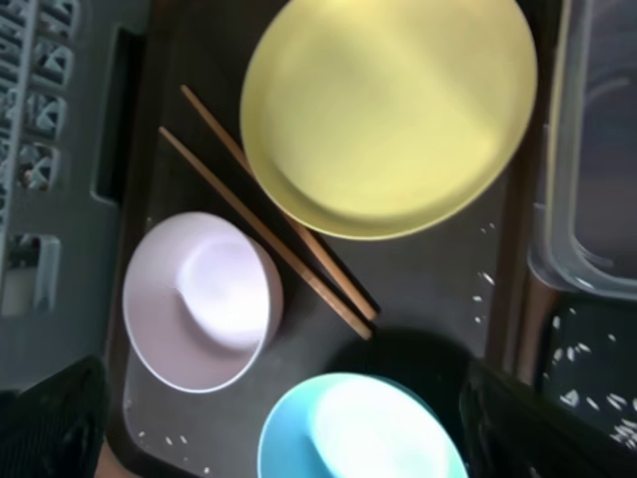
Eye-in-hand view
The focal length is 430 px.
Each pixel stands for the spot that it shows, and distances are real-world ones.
Prompt: How far is it from pixel column 551, row 445 over to pixel column 356, row 121? Tell me briefly.
Response: Around 9.9 inches.

Prompt: How far does the camera sit from pixel column 264, row 413? Answer in a sentence.
Response: It's 12.2 inches away.

Prompt: Out of pixel column 551, row 445 and pixel column 195, row 183, which is closer in? Tell me briefly.
Response: Should be pixel column 551, row 445.

Prompt: Which lies at a shorter distance from the camera: pixel column 636, row 202 or pixel column 333, row 348? Tell me briefly.
Response: Pixel column 636, row 202.

Prompt: Depth of pixel column 356, row 121 from the viewer? Tell me briefly.
Response: 11.7 inches or so.

Prompt: Let me know whether pixel column 211, row 191 is farther from the camera than 7 inches. Write 1 for yes and 0 for no.
Response: 1

